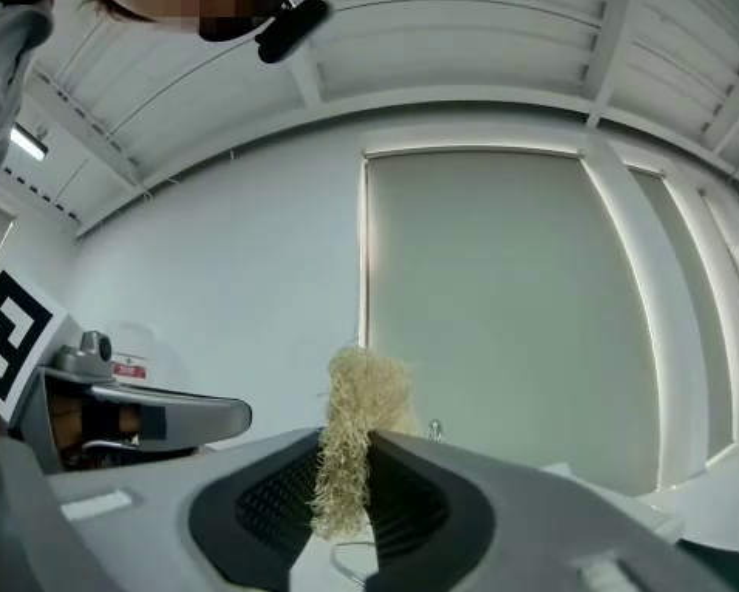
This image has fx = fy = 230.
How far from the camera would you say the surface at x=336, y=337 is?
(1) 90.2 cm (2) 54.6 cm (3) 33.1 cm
1
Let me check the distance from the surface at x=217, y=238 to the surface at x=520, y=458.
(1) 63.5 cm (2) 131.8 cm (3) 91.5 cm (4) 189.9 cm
4
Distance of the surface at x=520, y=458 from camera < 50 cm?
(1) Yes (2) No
2
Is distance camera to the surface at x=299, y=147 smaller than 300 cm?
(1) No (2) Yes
2
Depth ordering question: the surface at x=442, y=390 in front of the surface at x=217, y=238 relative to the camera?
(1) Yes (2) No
1
